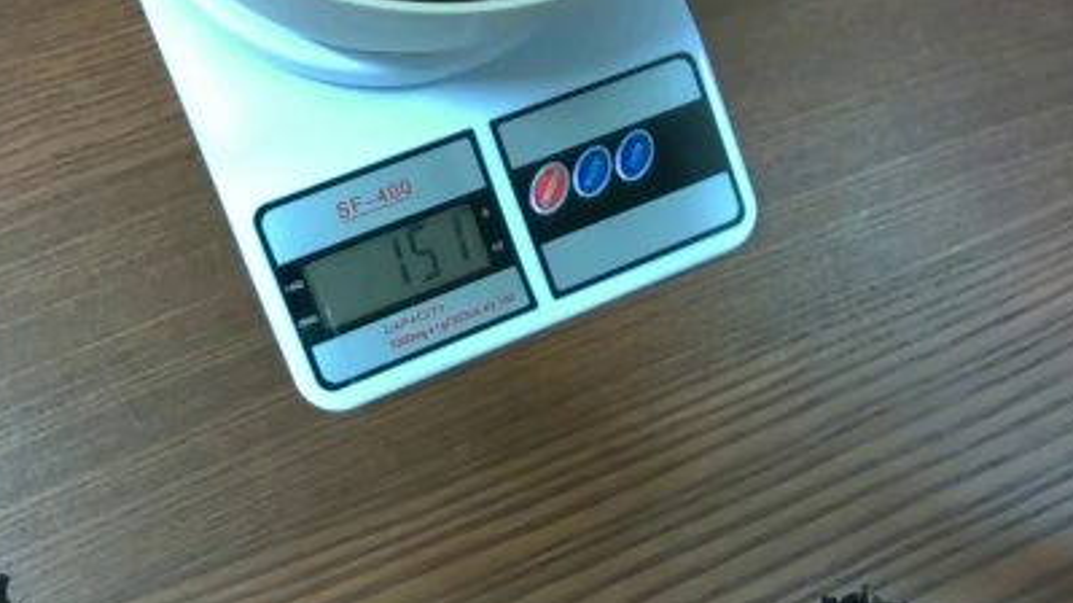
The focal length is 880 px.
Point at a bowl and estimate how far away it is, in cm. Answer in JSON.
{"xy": [501, 20], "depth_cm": 18.4}
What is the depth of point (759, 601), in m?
0.280
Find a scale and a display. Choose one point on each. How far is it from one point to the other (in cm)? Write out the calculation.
Scale: at (463, 192), depth ≈ 25.3 cm
Display: at (423, 257), depth ≈ 25.2 cm
Difference across the image ≈ 2.2 cm
Depth difference = 25.3 − 25.2 = 0.1 cm
Total distance = √(difference across the image² + depth difference²) = √(2.2² + 0.1²) = 2.2 cm
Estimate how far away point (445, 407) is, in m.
0.269
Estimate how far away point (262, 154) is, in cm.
24.3
